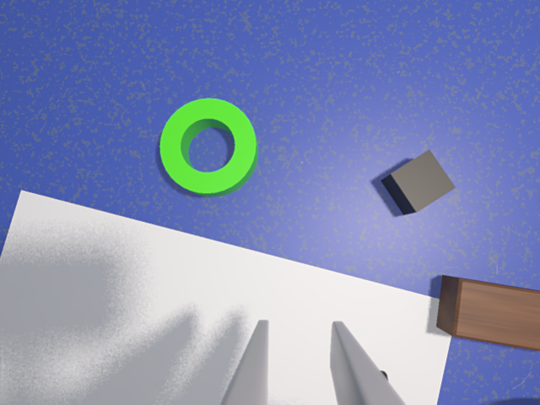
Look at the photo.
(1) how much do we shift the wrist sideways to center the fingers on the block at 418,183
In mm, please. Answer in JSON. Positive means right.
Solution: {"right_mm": 71}
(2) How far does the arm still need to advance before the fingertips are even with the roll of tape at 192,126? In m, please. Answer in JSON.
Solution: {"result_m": 0.127}
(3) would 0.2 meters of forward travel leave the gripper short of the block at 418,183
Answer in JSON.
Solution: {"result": false}
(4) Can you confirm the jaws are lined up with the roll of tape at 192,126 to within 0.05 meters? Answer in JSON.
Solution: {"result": false}
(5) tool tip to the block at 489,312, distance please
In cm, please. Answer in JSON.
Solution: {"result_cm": 13.2}
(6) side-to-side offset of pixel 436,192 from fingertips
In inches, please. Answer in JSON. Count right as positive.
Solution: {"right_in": 3.2}
